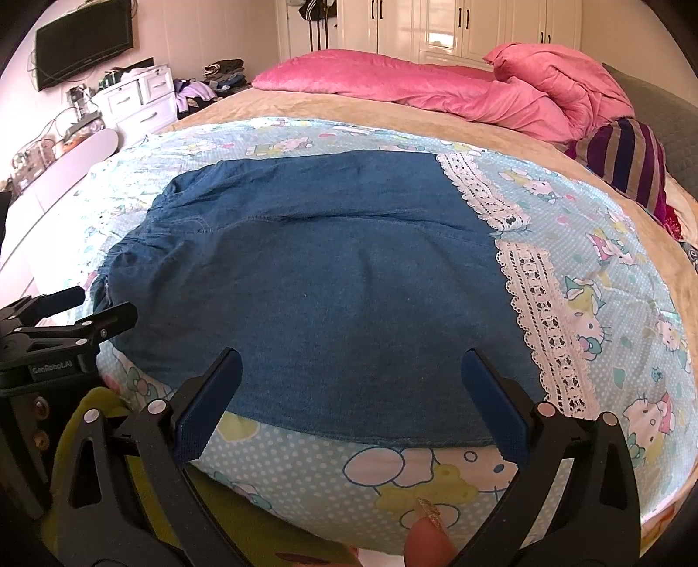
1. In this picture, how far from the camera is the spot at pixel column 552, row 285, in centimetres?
21.6 centimetres
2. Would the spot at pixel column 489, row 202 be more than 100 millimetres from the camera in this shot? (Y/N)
Y
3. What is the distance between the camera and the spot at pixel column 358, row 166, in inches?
14.4 inches
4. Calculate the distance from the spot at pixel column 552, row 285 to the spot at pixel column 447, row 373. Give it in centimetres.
16.2 centimetres
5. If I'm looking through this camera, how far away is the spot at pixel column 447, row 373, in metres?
0.162 metres
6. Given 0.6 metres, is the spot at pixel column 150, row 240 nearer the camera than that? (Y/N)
Y
